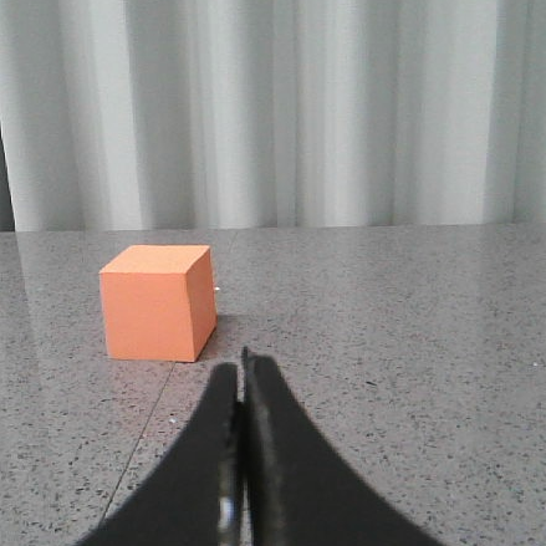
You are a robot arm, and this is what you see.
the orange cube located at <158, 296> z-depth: 39.4 cm
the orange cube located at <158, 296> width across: 8.1 cm
